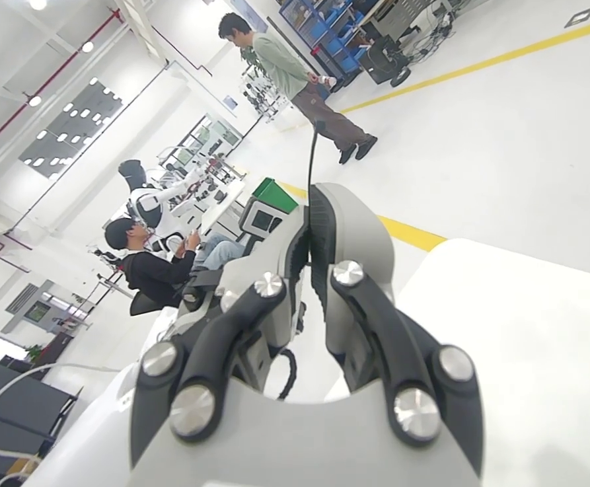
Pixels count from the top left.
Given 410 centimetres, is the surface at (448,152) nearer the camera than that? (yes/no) yes
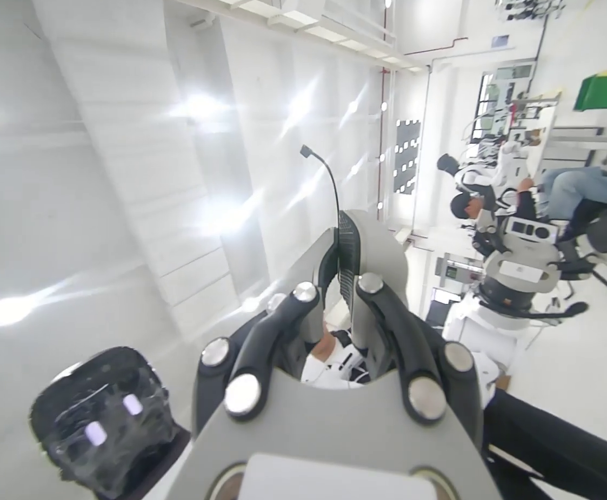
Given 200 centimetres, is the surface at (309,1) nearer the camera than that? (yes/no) no
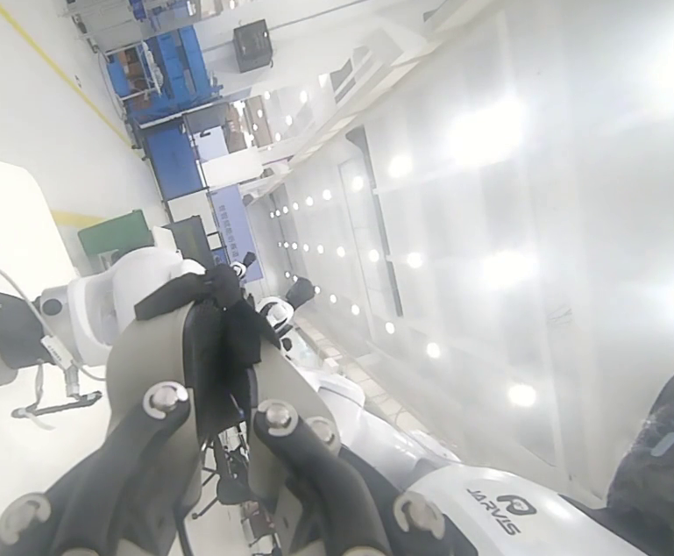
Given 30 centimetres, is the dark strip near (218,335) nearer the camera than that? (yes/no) yes
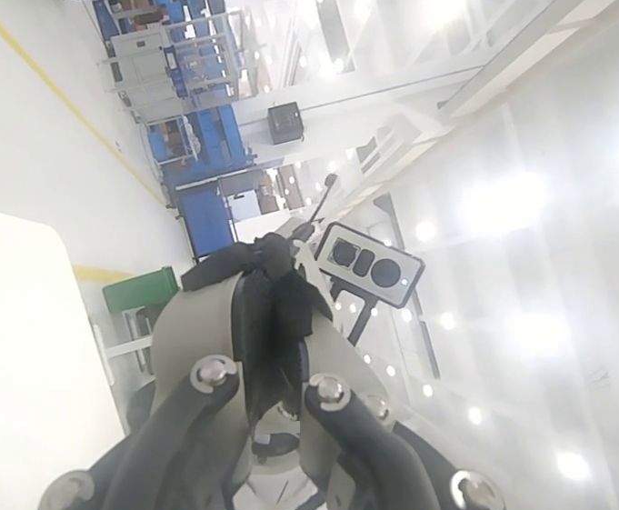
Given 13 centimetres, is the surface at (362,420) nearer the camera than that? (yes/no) yes
